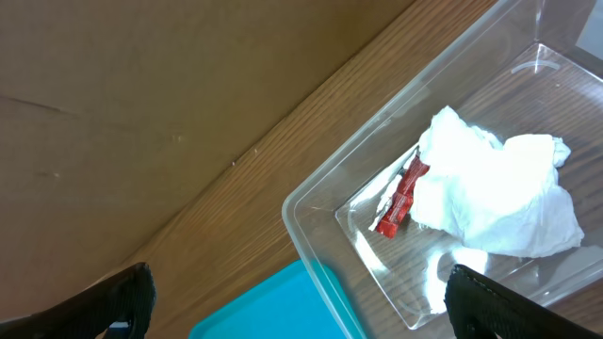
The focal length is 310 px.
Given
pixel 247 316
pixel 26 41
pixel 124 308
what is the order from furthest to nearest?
pixel 247 316
pixel 26 41
pixel 124 308

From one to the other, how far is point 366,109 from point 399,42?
9.4 cm

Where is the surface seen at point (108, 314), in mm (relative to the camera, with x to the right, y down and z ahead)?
(-46, 36, 74)

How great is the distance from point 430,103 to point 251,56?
204 millimetres

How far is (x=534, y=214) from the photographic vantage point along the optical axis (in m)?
0.253

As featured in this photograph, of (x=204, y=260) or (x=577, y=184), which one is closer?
(x=577, y=184)

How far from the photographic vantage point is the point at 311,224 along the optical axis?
33.6 cm

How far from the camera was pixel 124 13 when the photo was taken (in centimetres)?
25.7

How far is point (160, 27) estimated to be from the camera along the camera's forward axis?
0.920 feet

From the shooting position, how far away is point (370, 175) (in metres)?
0.369

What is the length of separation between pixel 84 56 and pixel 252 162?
0.271 meters

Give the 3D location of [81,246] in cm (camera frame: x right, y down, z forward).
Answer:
(-37.9, 13.6, 52.8)

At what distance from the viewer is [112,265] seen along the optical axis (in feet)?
2.111

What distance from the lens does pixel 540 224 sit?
25.0 centimetres

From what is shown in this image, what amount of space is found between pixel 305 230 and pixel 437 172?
14.6cm

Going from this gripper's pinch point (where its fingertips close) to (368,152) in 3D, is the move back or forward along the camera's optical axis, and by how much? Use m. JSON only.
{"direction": "forward", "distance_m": 0.226}

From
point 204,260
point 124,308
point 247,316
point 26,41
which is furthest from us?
point 204,260

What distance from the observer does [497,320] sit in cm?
7.2

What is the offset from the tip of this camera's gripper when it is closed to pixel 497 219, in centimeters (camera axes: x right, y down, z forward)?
(17.5, 1.1, 17.3)

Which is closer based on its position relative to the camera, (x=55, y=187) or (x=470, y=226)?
(x=470, y=226)

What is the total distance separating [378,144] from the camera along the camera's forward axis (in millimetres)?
318

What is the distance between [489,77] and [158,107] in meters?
0.367

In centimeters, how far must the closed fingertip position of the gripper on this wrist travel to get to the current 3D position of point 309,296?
32.9

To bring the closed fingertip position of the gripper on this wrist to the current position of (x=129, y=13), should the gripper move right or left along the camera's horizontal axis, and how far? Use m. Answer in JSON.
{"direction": "left", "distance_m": 0.145}

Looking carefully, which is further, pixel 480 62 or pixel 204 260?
pixel 204 260

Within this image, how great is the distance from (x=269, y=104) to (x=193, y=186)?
0.685 ft

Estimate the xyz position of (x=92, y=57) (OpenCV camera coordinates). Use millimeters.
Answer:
(-187, -100, 275)
